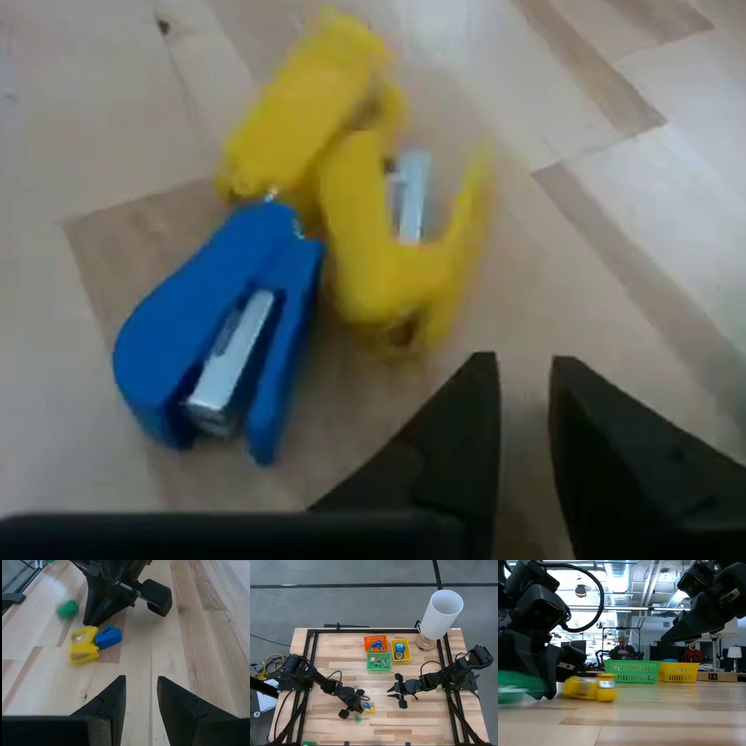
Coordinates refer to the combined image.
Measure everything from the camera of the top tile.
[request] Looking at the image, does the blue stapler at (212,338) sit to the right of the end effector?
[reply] No
